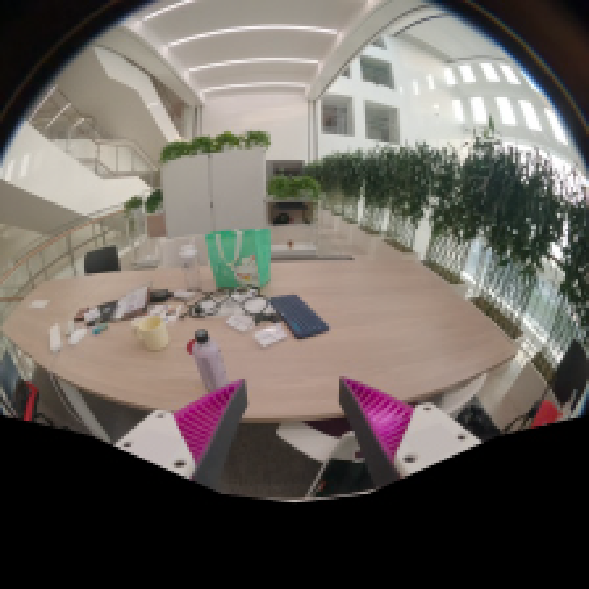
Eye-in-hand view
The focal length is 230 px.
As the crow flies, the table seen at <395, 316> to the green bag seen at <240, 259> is 69 centimetres.
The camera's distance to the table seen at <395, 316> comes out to 85 centimetres.
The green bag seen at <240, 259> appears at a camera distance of 98 centimetres.
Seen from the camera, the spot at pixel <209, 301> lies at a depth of 93 centimetres.
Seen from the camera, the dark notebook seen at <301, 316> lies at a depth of 83 centimetres.
